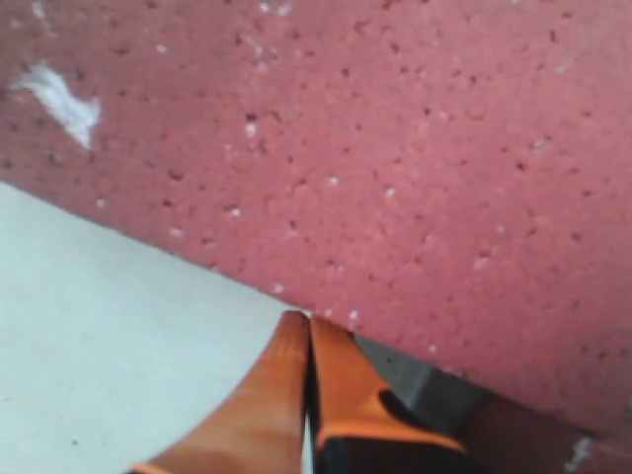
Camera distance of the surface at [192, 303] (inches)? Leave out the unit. 5.8
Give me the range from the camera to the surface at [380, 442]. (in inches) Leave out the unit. 2.6
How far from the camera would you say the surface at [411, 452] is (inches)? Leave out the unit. 2.5
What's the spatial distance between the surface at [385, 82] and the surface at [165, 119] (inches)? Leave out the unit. 1.5
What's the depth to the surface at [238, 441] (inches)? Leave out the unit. 2.6
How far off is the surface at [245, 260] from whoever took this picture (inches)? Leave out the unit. 3.6
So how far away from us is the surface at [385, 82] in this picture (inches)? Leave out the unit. 3.2
